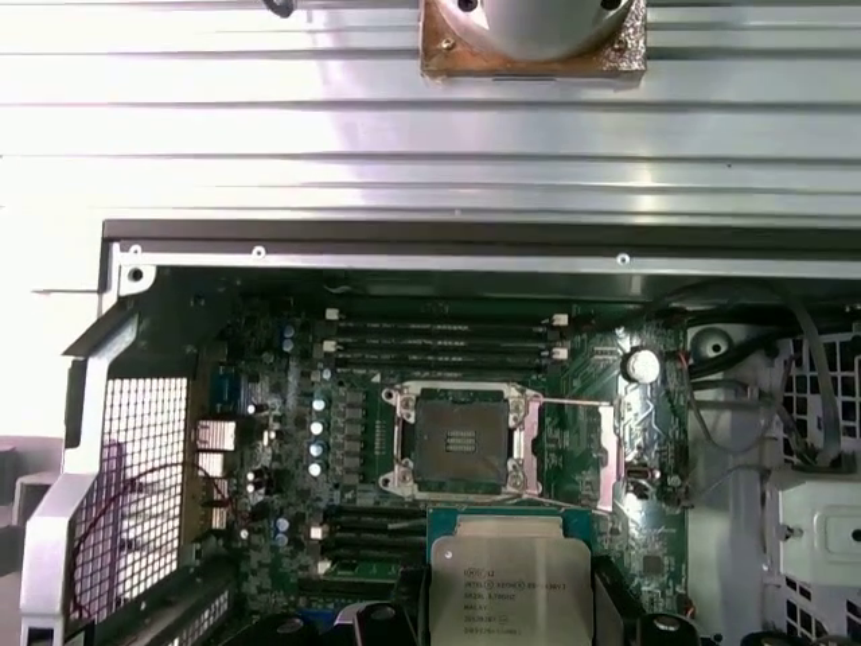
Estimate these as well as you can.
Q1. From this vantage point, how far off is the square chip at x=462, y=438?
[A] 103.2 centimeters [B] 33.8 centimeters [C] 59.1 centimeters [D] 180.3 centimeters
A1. B

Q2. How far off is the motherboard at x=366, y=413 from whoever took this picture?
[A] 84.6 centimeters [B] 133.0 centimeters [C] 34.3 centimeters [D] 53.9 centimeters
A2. C

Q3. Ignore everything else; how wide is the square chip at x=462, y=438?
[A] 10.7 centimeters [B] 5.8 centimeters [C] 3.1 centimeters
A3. B

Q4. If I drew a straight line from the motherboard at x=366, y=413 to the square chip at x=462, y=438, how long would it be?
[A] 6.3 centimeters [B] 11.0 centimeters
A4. A

